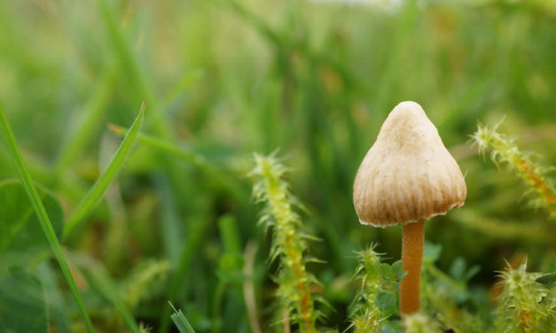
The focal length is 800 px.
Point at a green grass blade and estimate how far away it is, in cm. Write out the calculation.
Location: (191, 159)
Endpoints: (111, 124), (249, 193)
Size in the image = √((249 - 111)² + (193 - 124)²) = 154 px
Real size ≈ 2.4 cm
Depth = focal length × real size / size in the image = 800 × 2.4 / 154 = 12.5 cm
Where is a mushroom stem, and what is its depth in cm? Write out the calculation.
Location: (411, 266)
Endpoints: (408, 313), (414, 222)
Size in the image = √((414 - 408)² + (313 - 222)²) = 91 px
Real size ≈ 1.1 cm
Depth = focal length × real size / size in the image = 800 × 1.1 / 91 = 9.7 cm
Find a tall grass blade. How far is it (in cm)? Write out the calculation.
Location: (105, 176)
Endpoints: (65, 236), (143, 102)
Size in the image = √((143 - 65)² + (236 - 102)²) = 155 px
Real size ≈ 2.0 cm
Depth = focal length × real size / size in the image = 800 × 2.0 / 155 = 10.3 cm
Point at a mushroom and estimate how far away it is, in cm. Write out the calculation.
Location: (408, 187)
Endpoints: (408, 102), (408, 313)
Size in the image = 313 - 102 = 211 px
Real size ≈ 2.3 cm
Depth = focal length × real size / size in the image = 800 × 2.3 / 211 = 8.7 cm
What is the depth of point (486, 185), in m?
0.147
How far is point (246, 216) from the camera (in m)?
0.137
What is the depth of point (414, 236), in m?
0.092
